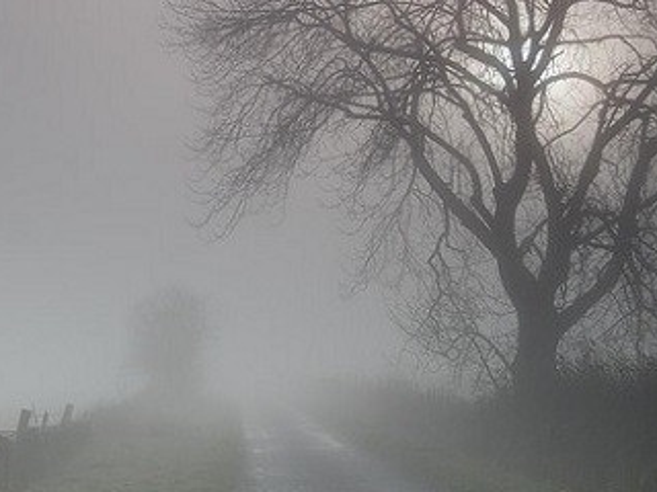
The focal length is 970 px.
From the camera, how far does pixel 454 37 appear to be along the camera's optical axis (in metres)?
19.1

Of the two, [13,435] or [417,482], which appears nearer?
[417,482]

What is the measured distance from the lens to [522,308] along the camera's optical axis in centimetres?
2018

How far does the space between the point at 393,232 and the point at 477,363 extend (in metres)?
3.56

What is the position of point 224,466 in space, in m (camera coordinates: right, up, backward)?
(-2.28, -4.86, -21.29)

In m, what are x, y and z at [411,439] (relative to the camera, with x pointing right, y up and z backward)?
(2.19, -5.10, -25.54)

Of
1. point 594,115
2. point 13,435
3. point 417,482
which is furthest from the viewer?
point 13,435

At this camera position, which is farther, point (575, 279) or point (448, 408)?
point (448, 408)

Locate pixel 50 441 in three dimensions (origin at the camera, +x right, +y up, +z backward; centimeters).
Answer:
(-715, -504, -2473)

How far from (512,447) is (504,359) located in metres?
2.79

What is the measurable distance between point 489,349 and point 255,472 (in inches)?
232

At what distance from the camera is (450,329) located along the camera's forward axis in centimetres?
2138

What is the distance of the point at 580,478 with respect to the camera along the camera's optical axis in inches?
613

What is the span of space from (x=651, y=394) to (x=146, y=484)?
911 cm

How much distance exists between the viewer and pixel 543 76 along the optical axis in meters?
20.3

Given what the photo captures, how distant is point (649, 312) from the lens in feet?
63.5

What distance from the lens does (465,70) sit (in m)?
19.6

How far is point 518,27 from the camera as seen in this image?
19.4 metres

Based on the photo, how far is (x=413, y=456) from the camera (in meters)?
21.2

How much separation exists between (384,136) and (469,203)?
2.82 metres

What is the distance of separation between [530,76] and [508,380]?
6.82m

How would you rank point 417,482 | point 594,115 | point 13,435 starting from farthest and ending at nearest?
point 13,435, point 594,115, point 417,482

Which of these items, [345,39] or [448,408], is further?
[448,408]
